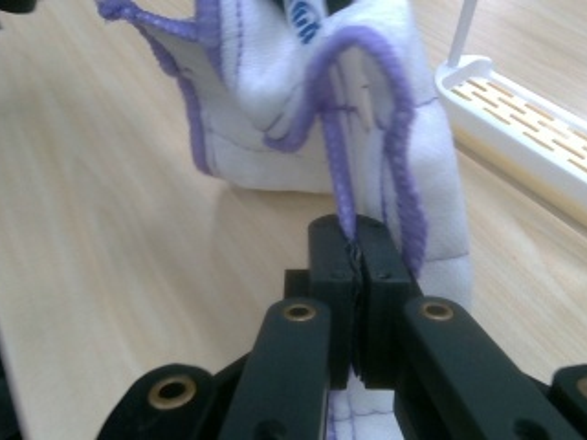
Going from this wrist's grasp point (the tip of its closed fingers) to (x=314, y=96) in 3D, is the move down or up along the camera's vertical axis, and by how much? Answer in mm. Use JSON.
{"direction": "up", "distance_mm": 38}

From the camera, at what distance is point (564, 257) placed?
210 millimetres

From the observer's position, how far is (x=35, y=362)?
0.182 m

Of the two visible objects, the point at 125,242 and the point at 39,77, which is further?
the point at 39,77

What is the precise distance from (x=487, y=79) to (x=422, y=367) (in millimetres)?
281

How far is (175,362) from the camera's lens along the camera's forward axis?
0.596ft

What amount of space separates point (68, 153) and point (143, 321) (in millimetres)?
135

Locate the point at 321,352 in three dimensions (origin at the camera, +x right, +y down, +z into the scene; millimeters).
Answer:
(4, 21, 62)

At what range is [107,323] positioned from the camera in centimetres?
19.2

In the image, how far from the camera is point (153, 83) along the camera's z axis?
0.301 m

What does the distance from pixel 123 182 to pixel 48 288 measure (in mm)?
73

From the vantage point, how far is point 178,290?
0.663ft

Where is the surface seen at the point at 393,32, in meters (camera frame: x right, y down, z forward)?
(0.021, -0.039, 0.082)

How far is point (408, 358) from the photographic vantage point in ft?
0.234

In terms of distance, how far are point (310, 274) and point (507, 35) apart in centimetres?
36.3

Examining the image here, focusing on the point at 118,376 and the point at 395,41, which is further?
the point at 118,376

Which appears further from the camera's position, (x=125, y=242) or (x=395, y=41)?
(x=125, y=242)

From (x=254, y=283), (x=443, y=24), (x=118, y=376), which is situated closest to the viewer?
(x=118, y=376)

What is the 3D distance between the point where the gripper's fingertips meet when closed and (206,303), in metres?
0.107

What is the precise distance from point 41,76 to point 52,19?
8.2 centimetres

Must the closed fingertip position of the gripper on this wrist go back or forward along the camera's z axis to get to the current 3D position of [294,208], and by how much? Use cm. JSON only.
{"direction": "forward", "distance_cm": 12.0}

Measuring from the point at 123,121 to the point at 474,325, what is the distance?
269 millimetres

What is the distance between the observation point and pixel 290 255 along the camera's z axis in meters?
0.213

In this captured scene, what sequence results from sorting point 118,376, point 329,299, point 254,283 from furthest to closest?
1. point 254,283
2. point 118,376
3. point 329,299

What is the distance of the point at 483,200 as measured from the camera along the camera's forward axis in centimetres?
23.4

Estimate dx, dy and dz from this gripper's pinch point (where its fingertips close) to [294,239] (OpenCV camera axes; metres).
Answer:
(-0.012, 0.002, 0.108)

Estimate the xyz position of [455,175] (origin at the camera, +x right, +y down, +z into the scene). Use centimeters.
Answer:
(3.8, -1.1, 9.2)
